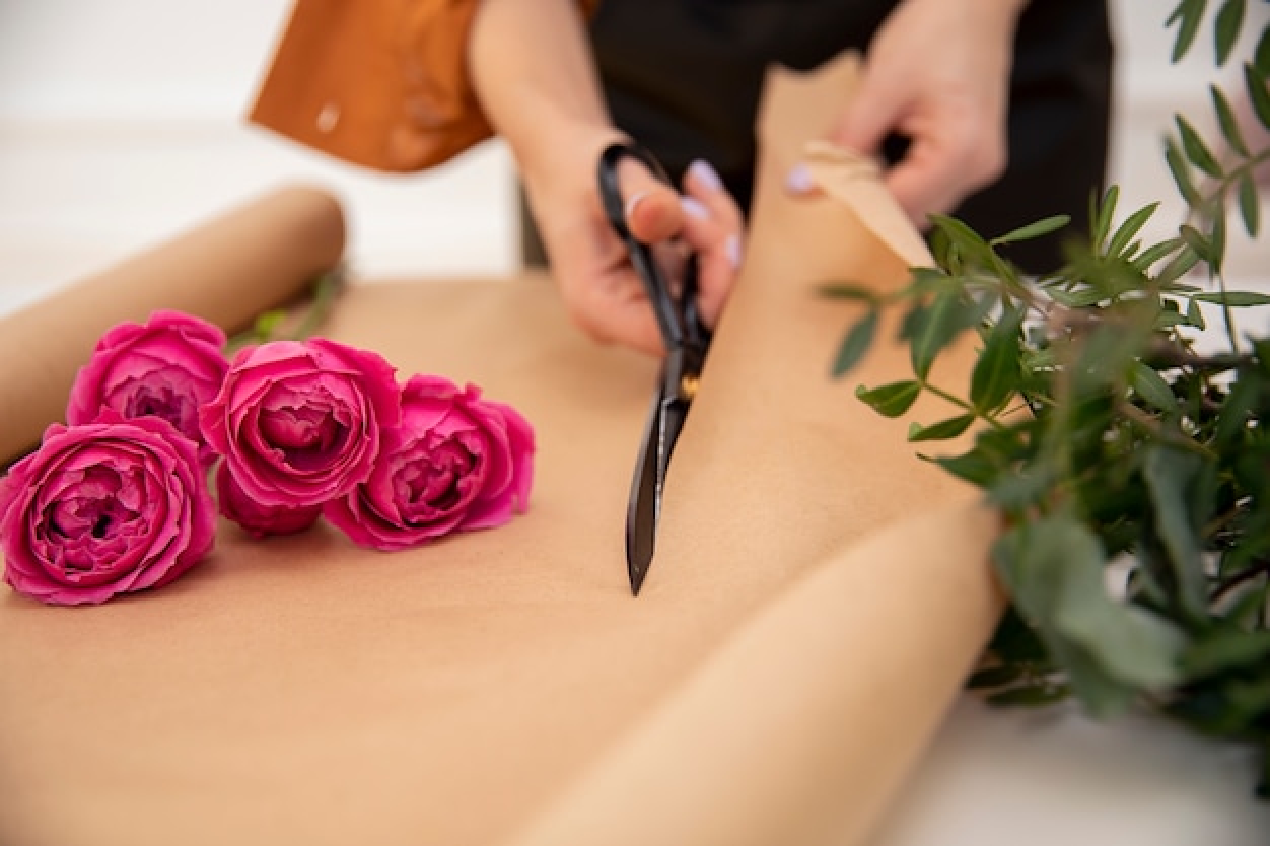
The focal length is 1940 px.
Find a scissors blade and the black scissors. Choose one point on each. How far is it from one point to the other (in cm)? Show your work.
Scissors blade: at (652, 483), depth ~ 64.7 cm
Black scissors: at (672, 368), depth ~ 73.1 cm
Gap in the image plane ~ 4.2 cm
Depth gap = 73.1 - 64.7 = 8.4 cm
Distance = sqrt(gap in the image plane**2 + depth gap**2) = sqrt(4.2**2 + 8.4**2) = 9.4 cm
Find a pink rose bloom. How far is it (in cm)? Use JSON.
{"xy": [441, 469], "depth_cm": 63.1}
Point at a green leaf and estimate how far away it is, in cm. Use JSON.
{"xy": [1086, 613], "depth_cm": 47.2}
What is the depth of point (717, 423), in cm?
68.6
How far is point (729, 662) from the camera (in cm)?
49.4
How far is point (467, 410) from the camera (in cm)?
62.7
